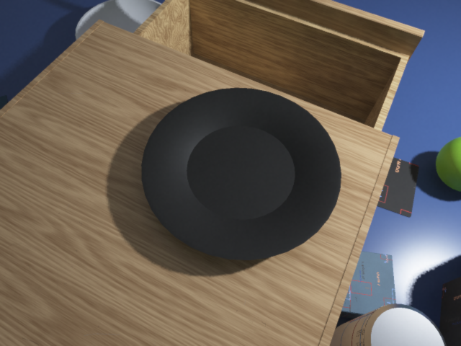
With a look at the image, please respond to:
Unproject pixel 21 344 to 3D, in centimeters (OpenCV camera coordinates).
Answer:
(-13.6, 11.2, 23.4)

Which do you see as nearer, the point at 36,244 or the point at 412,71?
the point at 36,244

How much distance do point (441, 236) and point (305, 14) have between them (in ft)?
1.09

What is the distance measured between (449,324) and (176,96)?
373mm

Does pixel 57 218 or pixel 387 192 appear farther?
pixel 387 192

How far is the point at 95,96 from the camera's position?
34.0 centimetres

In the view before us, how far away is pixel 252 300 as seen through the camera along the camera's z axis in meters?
0.25

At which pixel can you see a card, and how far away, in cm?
(400,187), 48.9 cm

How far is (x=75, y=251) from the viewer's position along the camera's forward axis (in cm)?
26.5

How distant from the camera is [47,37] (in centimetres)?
62.0

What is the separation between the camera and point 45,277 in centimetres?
25.5

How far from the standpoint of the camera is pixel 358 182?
0.30 m

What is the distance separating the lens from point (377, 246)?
447 millimetres

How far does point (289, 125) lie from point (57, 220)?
20.5 centimetres

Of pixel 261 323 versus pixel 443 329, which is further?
pixel 443 329

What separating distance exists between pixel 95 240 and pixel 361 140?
0.786 ft

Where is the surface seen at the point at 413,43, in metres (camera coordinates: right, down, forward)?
(0.213, -0.151, 0.419)

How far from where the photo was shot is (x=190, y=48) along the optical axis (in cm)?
57.9
